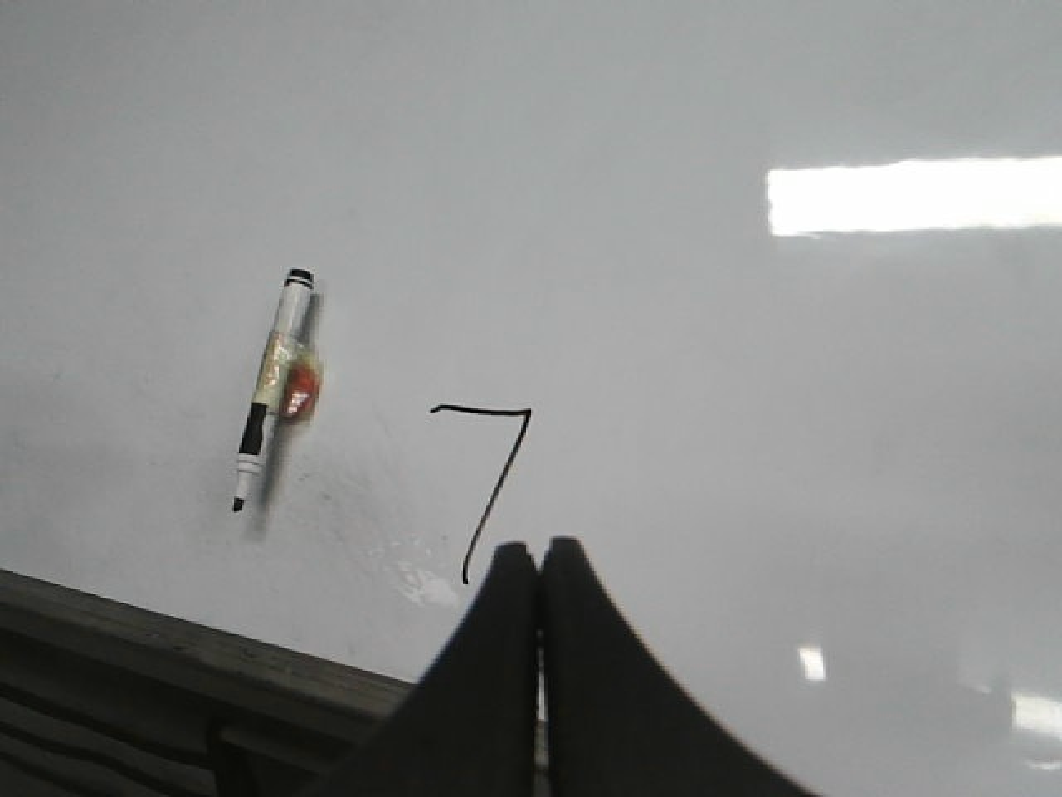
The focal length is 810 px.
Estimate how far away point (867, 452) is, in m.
0.330
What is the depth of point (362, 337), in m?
0.453
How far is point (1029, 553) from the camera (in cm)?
29.9
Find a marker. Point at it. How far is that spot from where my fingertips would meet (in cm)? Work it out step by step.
Where the fingertips would meet: at (542, 602), depth ≈ 11.7 cm
Marker: at (282, 347), depth ≈ 44.1 cm
Forward = object depth − fingertip depth = 44.1 − 11.7 = 32.4 cm
Right of the fingertips ≈ -13.9 cm
Down from the fingertips ≈ -5.0 cm
Total distance = √(forward² + right² + down²) = √(32.4² + (-13.9)² + (-5.0)²) = 35.6 cm
